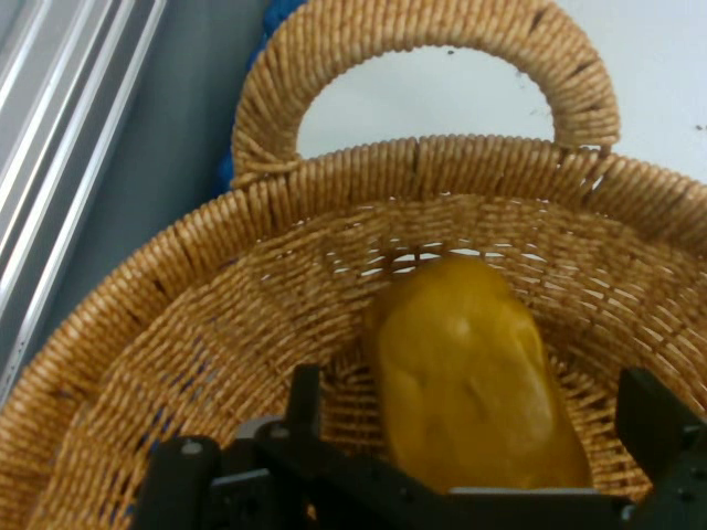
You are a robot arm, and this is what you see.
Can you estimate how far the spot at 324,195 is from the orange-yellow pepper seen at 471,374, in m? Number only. 0.066
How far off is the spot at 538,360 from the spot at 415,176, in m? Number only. 0.063
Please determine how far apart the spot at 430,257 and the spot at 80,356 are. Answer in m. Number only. 0.111
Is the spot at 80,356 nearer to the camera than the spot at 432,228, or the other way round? spot at 80,356
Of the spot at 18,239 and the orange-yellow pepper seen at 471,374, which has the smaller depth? orange-yellow pepper seen at 471,374
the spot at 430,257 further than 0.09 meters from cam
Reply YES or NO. YES
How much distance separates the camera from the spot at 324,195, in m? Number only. 0.197
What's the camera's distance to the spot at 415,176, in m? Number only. 0.195
